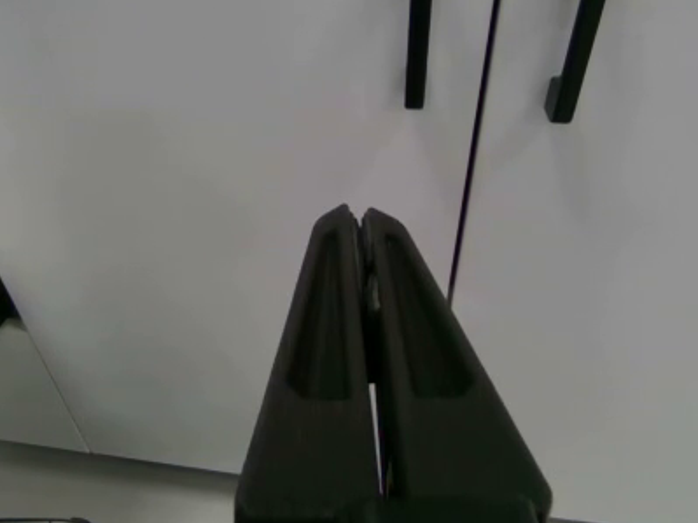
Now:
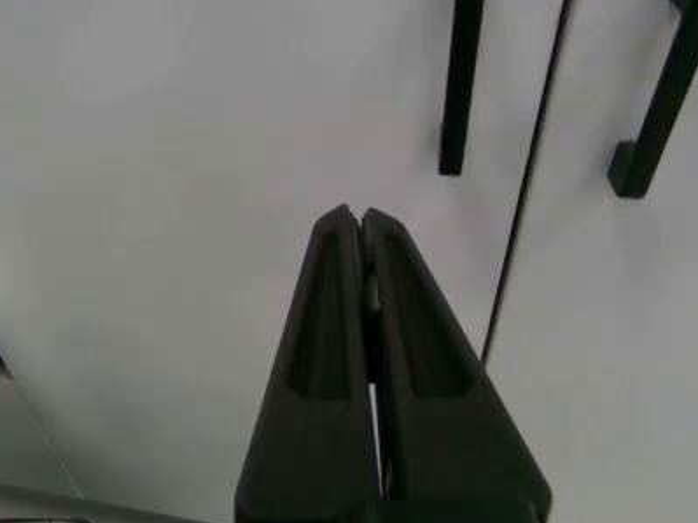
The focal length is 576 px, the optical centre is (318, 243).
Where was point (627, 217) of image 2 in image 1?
[562, 145]
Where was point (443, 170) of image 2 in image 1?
[408, 105]
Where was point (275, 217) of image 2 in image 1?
[267, 158]
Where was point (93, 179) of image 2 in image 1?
[107, 128]
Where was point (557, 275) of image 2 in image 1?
[508, 201]
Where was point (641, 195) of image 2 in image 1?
[568, 119]
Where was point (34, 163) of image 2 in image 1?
[54, 116]
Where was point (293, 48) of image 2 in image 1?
[280, 3]
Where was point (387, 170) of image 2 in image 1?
[362, 110]
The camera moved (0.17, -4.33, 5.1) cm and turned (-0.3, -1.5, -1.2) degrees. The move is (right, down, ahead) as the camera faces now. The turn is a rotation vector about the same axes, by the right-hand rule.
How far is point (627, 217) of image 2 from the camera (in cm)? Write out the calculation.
Match in image 1: (562, 145)
Lens distortion: small
Without the rotation = (562, 145) rotated by (0.3, 1.5, 1.2) degrees = (582, 146)
Disparity in y = 146 - 217 = -71 px
Pixels from centre = 146 - 243 = -97 px
Depth = (focal length × move down - pixels from centre × move ahead) / disparity = (576 × (-4.33) - (-97) × 5.1) / (-71) = (-2494.08 - (-494.7)) / (-71) = -1999.38 / (-71) = 28.2 cm
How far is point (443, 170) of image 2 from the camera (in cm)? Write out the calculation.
Match in image 1: (408, 105)
Lens distortion: small
Without the rotation = (408, 105) rotated by (0.3, 1.5, 1.2) degrees = (427, 103)
Disparity in y = 103 - 170 = -67 px
Pixels from centre = 103 - 243 = -140 px
Depth = (focal length × move down - pixels from centre × move ahead) / disparity = (576 × (-4.33) - (-140) × 5.1) / (-67) = (-2494.08 - (-714)) / (-67) = -1780.08 / (-67) = 26.6 cm
